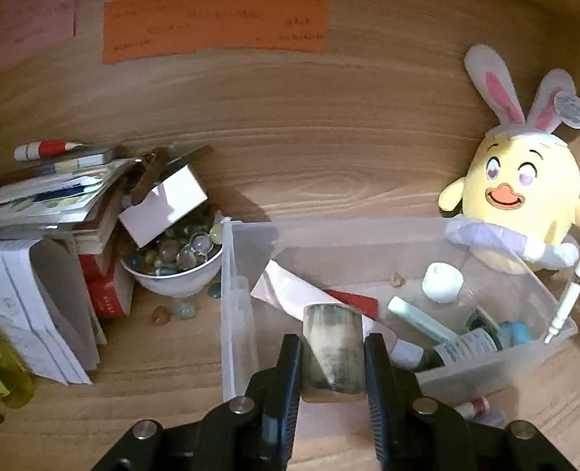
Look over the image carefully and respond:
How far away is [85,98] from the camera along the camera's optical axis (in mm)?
243

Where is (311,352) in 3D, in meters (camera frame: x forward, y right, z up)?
(0.120, 0.008, -0.045)

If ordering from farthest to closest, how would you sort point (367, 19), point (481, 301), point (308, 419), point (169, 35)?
point (481, 301) > point (367, 19) > point (169, 35) > point (308, 419)

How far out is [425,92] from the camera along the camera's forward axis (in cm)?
32.1

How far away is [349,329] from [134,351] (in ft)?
0.678

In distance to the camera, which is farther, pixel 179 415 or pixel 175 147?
pixel 175 147

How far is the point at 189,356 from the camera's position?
0.244m

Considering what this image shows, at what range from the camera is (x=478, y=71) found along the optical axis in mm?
295

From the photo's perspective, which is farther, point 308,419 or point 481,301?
point 481,301

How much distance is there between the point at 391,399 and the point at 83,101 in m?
0.332

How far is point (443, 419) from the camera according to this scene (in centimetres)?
6.2

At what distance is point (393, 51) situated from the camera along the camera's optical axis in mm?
289

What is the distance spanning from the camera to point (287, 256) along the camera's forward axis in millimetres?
288

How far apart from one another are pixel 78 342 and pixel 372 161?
0.346 meters

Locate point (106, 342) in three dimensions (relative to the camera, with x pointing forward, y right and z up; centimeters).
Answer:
(24.4, -16.8, -9.0)

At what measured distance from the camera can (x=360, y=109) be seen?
1.053 feet

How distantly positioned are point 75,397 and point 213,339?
0.136 metres

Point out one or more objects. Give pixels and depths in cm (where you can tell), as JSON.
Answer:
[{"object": "small brownish rectangular block", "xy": [333, 352], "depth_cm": 11.7}, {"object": "white tube", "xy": [282, 286], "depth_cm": 26.1}, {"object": "white cap", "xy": [442, 281], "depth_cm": 28.7}, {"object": "clear plastic bin", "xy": [234, 301]}, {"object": "yellow bunny-eared plush", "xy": [519, 201], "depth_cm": 27.7}, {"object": "pale green stick", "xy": [422, 319], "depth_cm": 26.0}]
